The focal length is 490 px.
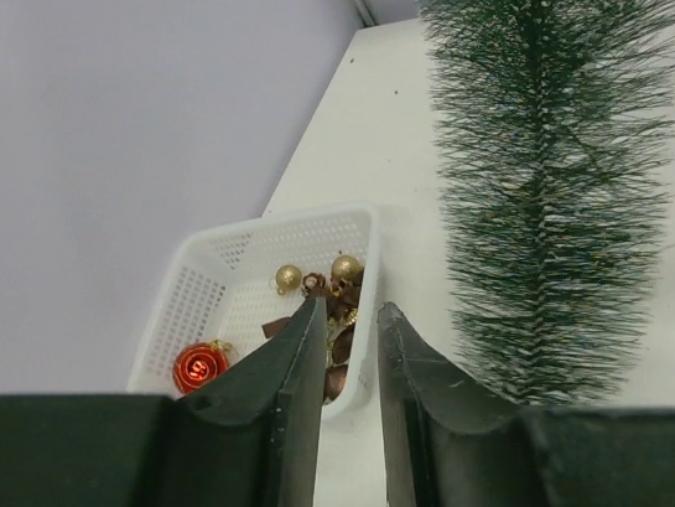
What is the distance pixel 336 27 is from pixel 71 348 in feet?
2.477

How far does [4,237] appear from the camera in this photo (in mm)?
559

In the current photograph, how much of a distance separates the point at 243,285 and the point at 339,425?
11.63 inches

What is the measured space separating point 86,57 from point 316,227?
36.1 cm

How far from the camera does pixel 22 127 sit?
22.18 inches

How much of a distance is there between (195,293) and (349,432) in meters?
0.329

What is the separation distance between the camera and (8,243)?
56.3 cm

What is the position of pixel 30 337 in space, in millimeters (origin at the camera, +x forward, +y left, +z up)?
(590, 374, -103)

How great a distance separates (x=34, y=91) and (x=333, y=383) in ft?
1.613

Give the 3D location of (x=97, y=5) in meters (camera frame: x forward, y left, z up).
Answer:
(0.614, 0.306, 0.316)

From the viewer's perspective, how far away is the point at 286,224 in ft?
2.167

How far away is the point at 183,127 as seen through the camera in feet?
2.386

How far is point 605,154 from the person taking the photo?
0.699ft

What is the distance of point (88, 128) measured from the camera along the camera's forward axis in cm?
62.0

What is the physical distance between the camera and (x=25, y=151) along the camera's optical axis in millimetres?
568

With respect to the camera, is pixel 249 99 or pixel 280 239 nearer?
pixel 280 239

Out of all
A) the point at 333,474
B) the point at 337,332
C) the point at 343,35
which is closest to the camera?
the point at 333,474

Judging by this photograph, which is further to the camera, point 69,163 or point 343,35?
point 343,35

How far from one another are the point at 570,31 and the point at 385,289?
0.447 m

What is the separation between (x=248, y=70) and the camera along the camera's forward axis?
2.655 feet

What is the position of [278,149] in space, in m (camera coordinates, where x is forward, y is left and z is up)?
(0.880, 0.108, 0.189)

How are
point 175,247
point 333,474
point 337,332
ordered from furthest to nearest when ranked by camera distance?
1. point 175,247
2. point 337,332
3. point 333,474
